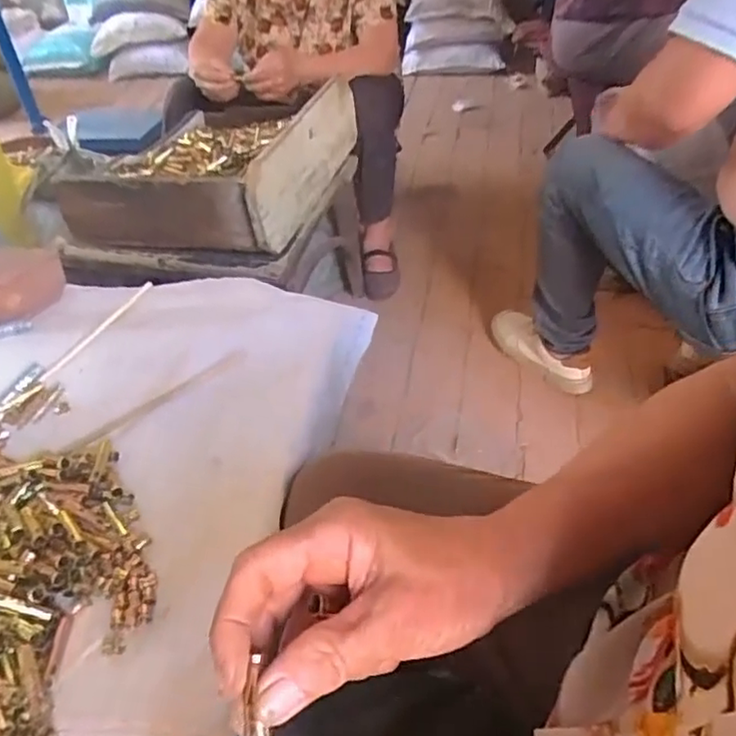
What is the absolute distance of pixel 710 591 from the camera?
0.225 metres

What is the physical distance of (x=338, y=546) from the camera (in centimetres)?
25.1

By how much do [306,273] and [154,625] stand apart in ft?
3.191

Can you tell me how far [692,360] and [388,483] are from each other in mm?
1000

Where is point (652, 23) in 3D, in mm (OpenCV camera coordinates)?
(791, -957, 1713)

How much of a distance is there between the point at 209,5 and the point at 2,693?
1.501 metres

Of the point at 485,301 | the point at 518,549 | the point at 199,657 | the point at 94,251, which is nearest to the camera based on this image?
the point at 518,549

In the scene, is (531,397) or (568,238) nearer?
(568,238)

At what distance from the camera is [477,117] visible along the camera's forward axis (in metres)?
2.382

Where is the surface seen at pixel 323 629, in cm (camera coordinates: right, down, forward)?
(-1.7, 10.1, 24.0)

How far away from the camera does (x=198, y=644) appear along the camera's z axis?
1.198ft

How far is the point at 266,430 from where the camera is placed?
500 mm

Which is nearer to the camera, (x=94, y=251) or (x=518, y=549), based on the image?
(x=518, y=549)

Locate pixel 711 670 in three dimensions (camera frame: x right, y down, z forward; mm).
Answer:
(117, 102, 209)

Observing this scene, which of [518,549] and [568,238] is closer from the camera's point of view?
[518,549]

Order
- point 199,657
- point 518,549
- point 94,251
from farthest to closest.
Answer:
point 94,251
point 199,657
point 518,549

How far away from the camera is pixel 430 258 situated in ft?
5.127

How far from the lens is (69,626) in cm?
38.8

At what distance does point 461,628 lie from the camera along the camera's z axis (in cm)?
24.8

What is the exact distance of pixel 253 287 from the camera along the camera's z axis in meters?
0.670

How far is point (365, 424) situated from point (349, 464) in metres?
0.872

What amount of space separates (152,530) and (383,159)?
1146 mm

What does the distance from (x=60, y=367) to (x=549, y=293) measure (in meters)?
0.836
